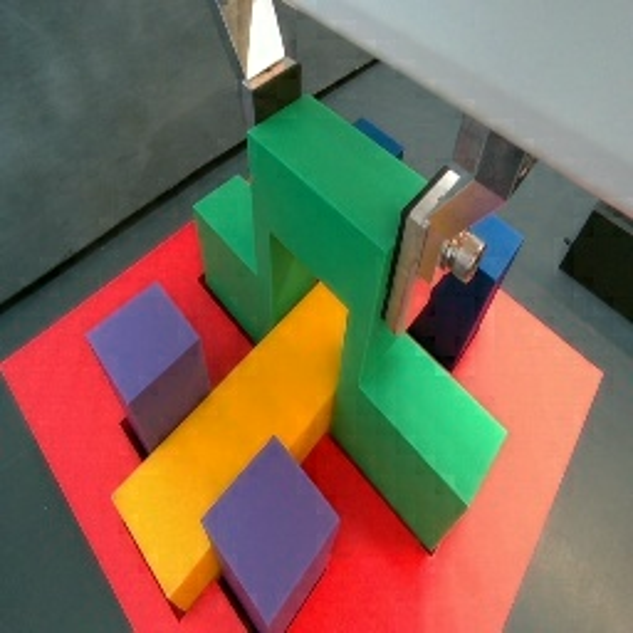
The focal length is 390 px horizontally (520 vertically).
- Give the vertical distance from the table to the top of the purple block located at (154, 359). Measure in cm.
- around 10.8 cm
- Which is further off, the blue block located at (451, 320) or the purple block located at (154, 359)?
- the blue block
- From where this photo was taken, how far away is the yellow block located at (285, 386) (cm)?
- around 16.6 cm
